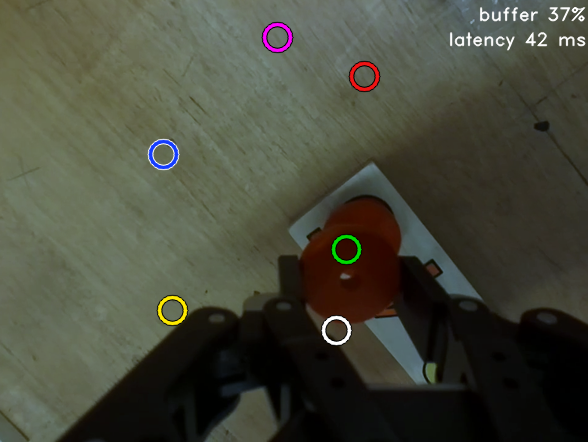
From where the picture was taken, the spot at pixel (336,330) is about 25 centimetres away.
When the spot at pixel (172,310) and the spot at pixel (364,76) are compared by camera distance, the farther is the spot at pixel (172,310).
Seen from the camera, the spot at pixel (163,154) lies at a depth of 23 centimetres.
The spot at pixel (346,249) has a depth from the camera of 16 centimetres.
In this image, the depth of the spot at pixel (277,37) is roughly 21 centimetres.
